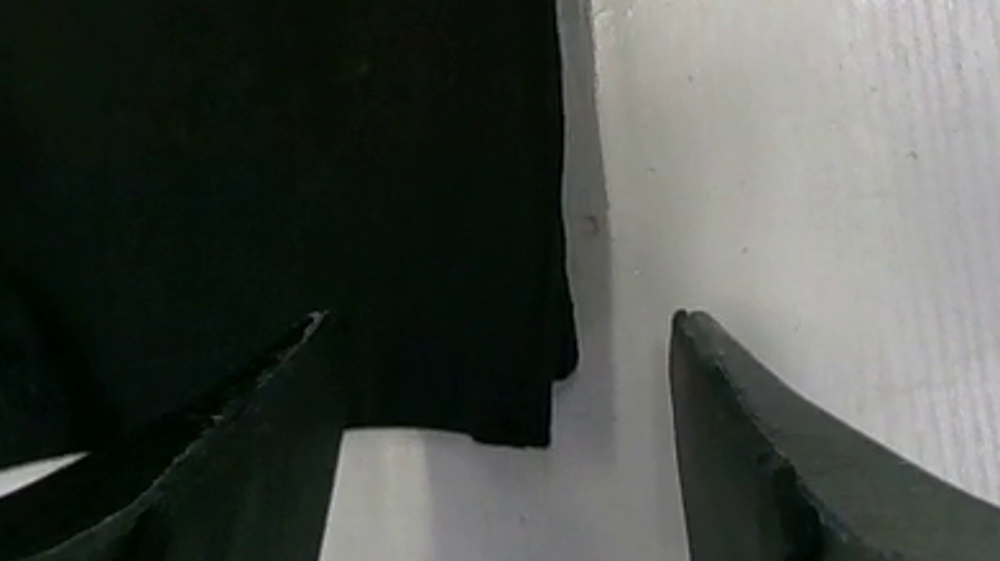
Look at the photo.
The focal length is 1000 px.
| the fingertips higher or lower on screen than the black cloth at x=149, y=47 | lower |
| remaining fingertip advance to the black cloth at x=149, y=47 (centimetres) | 5.2 |
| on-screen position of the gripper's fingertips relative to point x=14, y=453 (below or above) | above |
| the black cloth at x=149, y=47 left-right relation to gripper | left |
